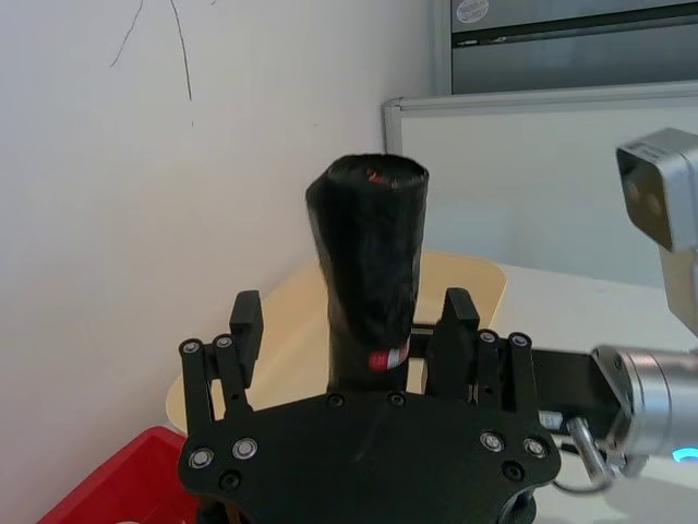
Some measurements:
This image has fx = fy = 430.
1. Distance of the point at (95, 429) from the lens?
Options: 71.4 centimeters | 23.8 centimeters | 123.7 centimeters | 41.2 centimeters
41.2 centimeters
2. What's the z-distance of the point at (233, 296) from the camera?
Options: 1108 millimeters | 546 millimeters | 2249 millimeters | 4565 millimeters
546 millimeters
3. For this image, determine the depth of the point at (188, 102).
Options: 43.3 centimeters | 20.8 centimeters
43.3 centimeters
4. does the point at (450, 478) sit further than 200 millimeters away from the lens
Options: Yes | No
No
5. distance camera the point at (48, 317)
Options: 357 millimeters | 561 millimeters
357 millimeters
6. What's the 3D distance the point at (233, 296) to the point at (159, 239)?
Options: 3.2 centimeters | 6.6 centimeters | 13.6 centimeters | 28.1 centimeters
13.6 centimeters
